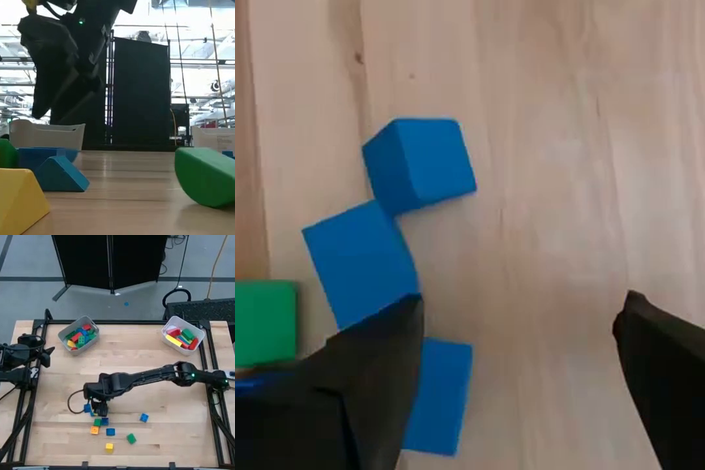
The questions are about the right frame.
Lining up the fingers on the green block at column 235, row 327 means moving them 4 in left and 1 in down.
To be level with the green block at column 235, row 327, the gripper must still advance 1 in.
